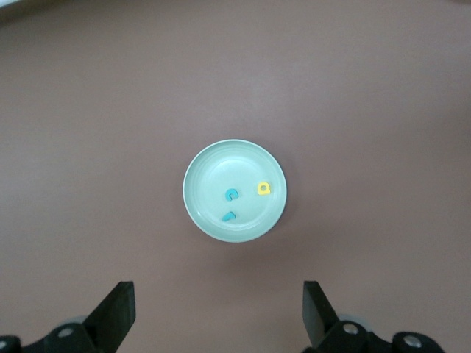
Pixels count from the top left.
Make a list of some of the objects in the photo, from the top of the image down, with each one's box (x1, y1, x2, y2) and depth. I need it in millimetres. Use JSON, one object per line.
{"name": "light green plate", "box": [183, 140, 287, 243], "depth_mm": 559}
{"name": "yellow plastic piece", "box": [258, 182, 271, 196], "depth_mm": 552}
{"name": "blue curved piece", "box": [225, 188, 239, 201], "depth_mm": 560}

